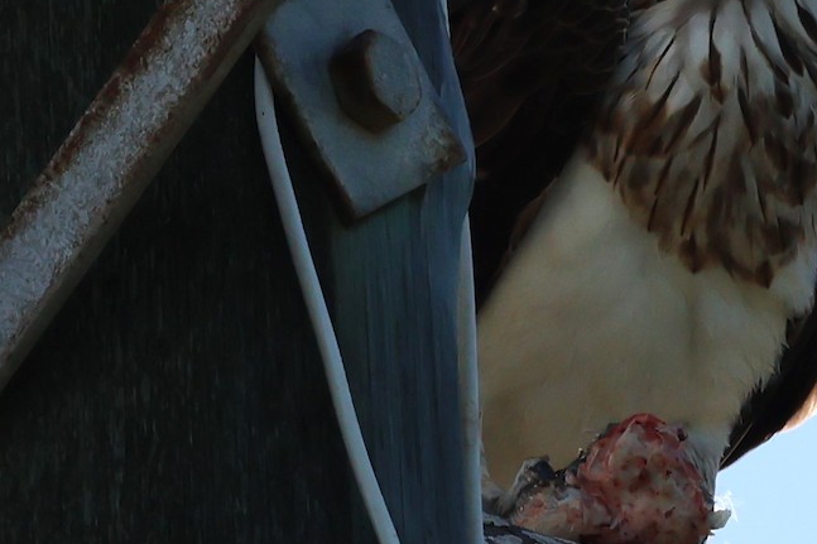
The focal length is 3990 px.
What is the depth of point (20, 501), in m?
1.857
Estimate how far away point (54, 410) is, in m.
1.866
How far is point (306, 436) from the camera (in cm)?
189.4
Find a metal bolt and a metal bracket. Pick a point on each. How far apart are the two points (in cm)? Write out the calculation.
Metal bolt: at (376, 80), depth ≈ 192.7 cm
Metal bracket: at (357, 90), depth ≈ 192.8 cm
Difference in the image plane ≈ 1.0 cm
Depth difference = 192.8 - 192.7 = 0.1 cm
Distance = √(difference in the image plane² + depth difference²) = √(1.0² + 0.1²) = 1.0 cm
